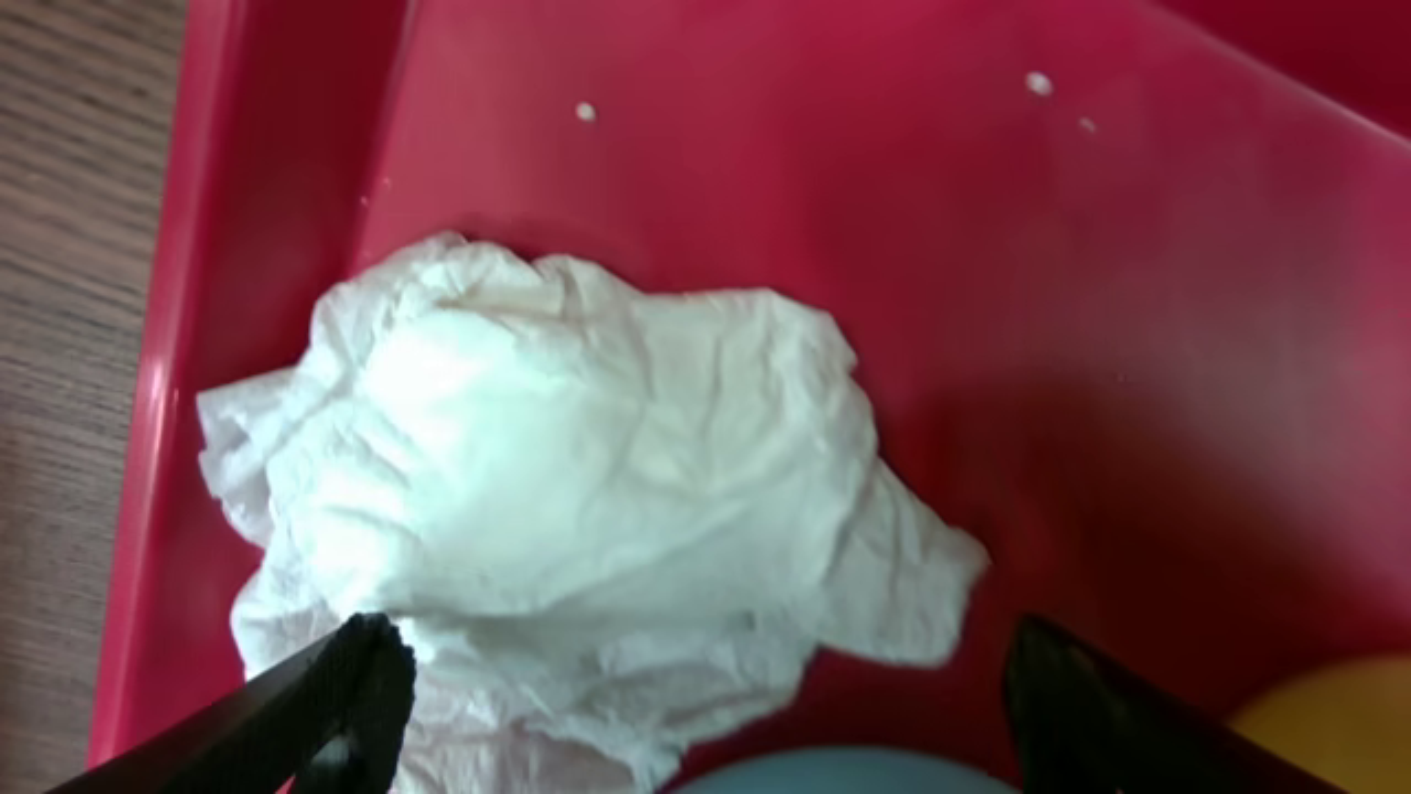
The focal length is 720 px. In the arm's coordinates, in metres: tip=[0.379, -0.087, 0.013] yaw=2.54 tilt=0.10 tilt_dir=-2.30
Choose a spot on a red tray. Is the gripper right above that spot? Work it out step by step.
Red tray: pixel (1099, 256)
Spot straight below the gripper: (699, 631)
Offset right in the picture ≈ 0.054 m
Offset up in the picture ≈ 0.050 m
Picture right, in the arm's axes = (cos(yaw), sin(yaw)) = (cos(2.54), sin(2.54)) = (-0.824, 0.566)
Picture up, in the arm's axes = (-sin(yaw), cos(yaw)) = (-0.566, -0.824)
Move = offset right · picture right + offset up · picture up = 0.054 · (-0.824, 0.566) + 0.050 · (-0.566, -0.824) = (-0.073, -0.011) m
New position = tip + move = (0.379, -0.087) + (-0.073, -0.011) = (0.306, -0.098) m
Distance to move = √((-0.073)² + (-0.011)²) = 0.074 m
Lined up (within 0.02 m)? 0.074 ≥ 0.02, so no
